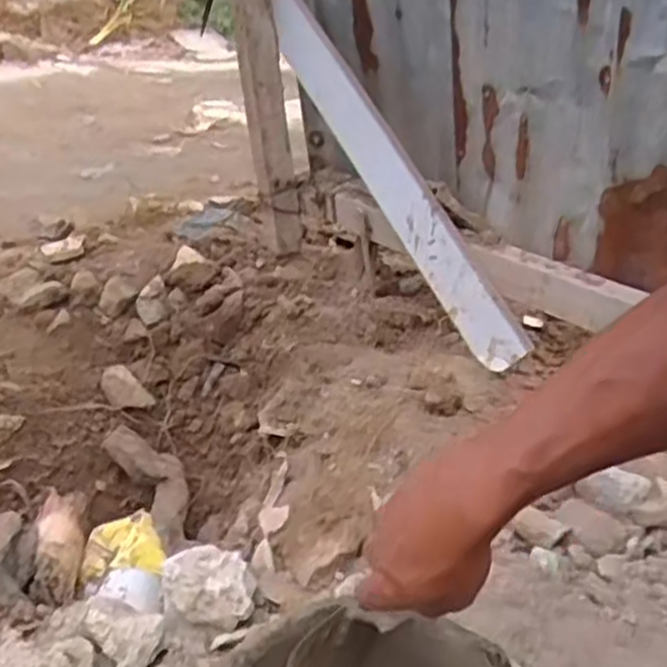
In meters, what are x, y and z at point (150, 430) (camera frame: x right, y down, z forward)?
(-0.306, 0.161, 1.313)

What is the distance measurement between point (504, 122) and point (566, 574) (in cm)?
60.6

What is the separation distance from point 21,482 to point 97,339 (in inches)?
13.69

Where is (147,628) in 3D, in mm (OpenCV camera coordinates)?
(-188, 299, 810)

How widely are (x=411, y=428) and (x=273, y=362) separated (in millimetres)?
297

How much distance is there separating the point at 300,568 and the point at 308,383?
0.35m

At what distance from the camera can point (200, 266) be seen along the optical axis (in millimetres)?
1465

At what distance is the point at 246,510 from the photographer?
114.0 cm

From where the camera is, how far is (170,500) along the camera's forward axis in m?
1.21

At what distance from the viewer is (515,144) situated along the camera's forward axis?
3.307 feet

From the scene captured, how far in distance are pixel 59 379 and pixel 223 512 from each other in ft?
1.17

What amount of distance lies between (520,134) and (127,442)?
74.9 cm

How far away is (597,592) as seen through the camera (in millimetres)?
809

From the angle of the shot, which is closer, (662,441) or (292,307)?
(662,441)

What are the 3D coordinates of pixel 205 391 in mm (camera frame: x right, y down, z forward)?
(-221, 99, 1340)

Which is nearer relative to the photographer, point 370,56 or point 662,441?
point 662,441

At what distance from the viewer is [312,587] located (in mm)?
912

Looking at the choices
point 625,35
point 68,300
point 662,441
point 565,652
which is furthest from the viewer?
point 68,300

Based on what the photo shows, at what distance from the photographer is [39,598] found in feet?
2.89

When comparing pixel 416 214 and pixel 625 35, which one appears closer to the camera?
pixel 625 35

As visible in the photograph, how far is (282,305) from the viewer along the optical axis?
1385 mm

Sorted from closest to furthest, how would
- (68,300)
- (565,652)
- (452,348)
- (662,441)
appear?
(662,441) < (565,652) < (452,348) < (68,300)

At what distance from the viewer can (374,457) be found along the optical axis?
1.08 m
